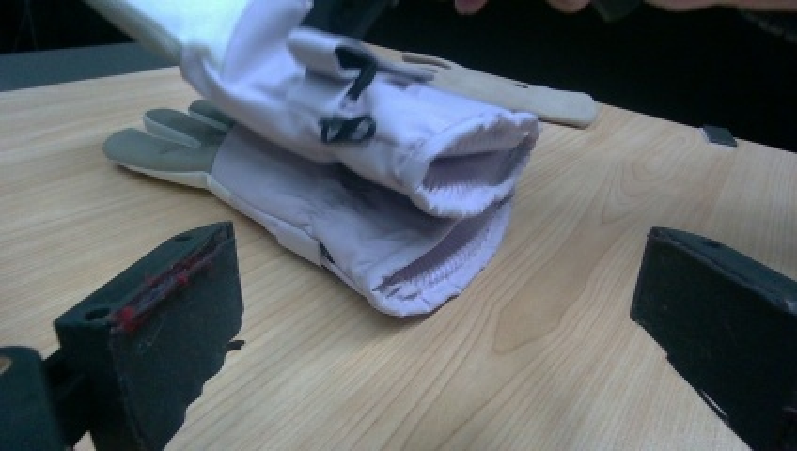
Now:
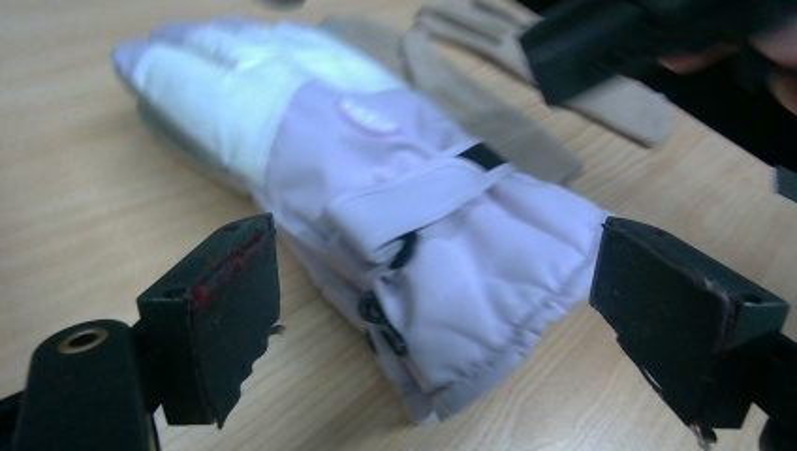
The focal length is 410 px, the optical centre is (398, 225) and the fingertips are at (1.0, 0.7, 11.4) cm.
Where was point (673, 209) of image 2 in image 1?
[617, 162]
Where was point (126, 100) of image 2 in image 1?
[98, 150]
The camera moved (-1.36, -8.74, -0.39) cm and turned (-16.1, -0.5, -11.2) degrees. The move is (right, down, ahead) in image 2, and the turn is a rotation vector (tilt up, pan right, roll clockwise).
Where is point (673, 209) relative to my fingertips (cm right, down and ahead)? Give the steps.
In image 1: (617, 162)
Lens distortion: small
With the camera's turn undone = (617, 162) rotated by (16.1, 0.5, 11.2) degrees = (658, 85)
Parallax in y = 85 − 209 = -124 px
Pixels from centre = 85 − 225 = -140 px
Depth = (focal length × move down − pixels from centre × move ahead) / parallax = (410 × (-8.74) − (-140) × (-0.39)) / (-124) = (-3583.4 − 54.6) / (-124) = -3638 / (-124) = 29.3 cm
Right of the camera ≈ 19.9 cm
Down from the camera ≈ -1.2 cm
Offset = (right, down, depth) − fingertips = (19.9, -1.2, 29.3) − (1.0, 0.7, 11.4) = (18.9, -1.9, 17.9) cm
Would closing now pinch that exact spot? no
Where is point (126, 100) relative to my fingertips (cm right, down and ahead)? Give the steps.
In image 1: (98, 150)
Lens distortion: small
With the camera's turn undone = (98, 150) rotated by (16.1, 0.5, 11.2) degrees = (102, -44)
Parallax in y = -44 − 100 = -144 px
Pixels from centre = -44 − 225 = -269 px
Depth = (focal length × move down − pixels from centre × move ahead) / parallax = (410 × (-8.74) − (-269) × (-0.39)) / (-144) = (-3583.4 − 104.91) / (-144) = -3688.31 / (-144) = 25.6 cm
Right of the camera ≈ -17.2 cm
Down from the camera ≈ -7.9 cm
Offset = (right, down, depth) − fingertips = (-17.2, -7.9, 25.6) − (1.0, 0.7, 11.4) = (-18.2, -8.6, 14.2) cm
Would closing now pinch that exact spot? no
